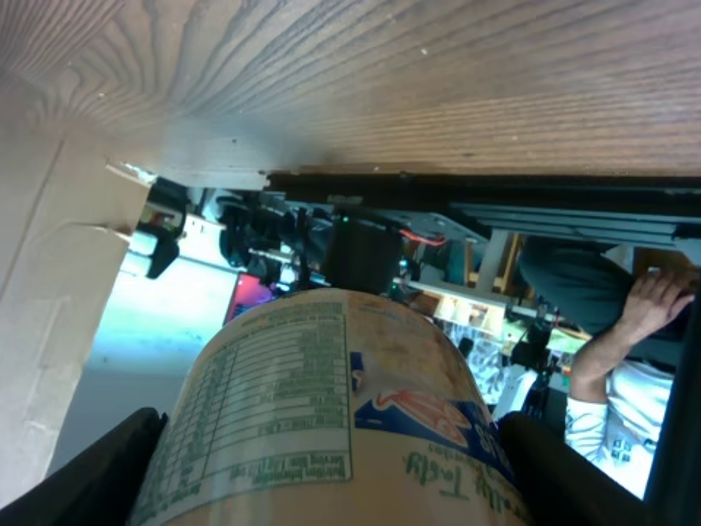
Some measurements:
Next, the distance between point 281,145 and point 301,439. (in inches)
=> The distance of point 281,145 from point 301,439 is about 13.0 inches.
Say the depth of point 174,117. (in inches)
=> By my estimate, point 174,117 is 15.4 inches from the camera.
Which of point 501,222 or point 281,145 is the shorter distance from the camera?
=> Between point 501,222 and point 281,145, the lens is nearest to point 501,222.
Measure point 501,222 to point 650,117, straight line. (in inches)
=> Between point 501,222 and point 650,117, the distance is 5.7 inches.
camera to point 650,117 longer than camera to point 301,439? (Y/N)
=> Y
